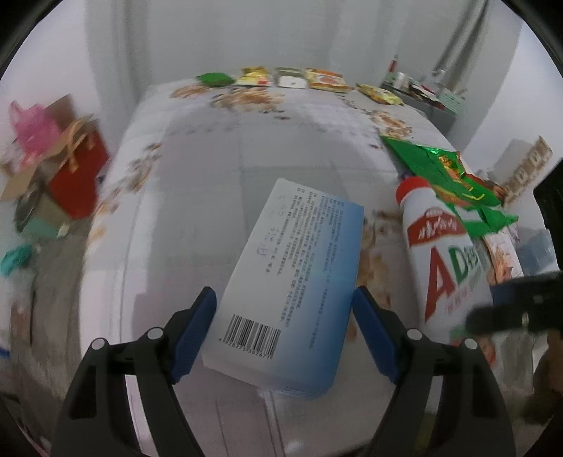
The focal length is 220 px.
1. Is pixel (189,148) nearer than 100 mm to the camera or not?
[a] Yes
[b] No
[b]
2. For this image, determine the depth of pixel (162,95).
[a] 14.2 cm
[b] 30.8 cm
[b]
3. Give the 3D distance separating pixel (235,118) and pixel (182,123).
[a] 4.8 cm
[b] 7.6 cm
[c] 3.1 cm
[b]
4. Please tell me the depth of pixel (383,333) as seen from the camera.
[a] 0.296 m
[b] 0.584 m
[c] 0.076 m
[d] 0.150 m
[c]
